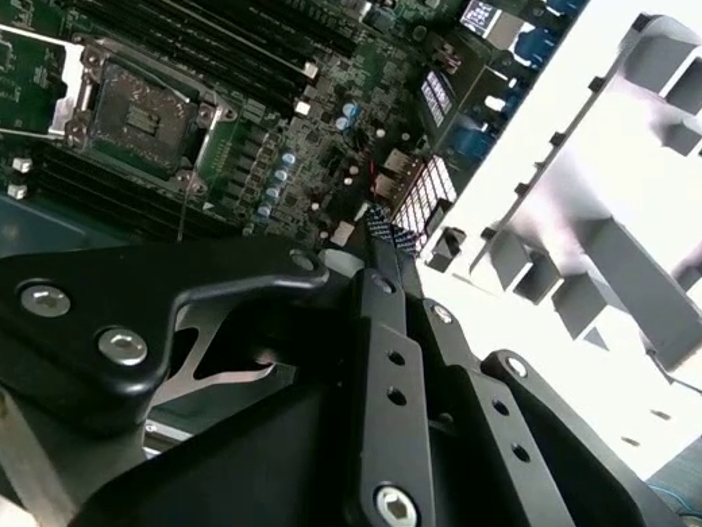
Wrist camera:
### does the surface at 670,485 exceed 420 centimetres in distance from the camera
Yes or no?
no

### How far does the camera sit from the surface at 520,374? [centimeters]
about 11.4 centimetres

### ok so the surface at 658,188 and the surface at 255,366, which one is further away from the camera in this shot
the surface at 658,188

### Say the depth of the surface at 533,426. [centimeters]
about 10.5 centimetres

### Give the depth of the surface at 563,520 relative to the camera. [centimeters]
about 7.2 centimetres

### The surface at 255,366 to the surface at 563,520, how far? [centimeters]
about 6.2 centimetres

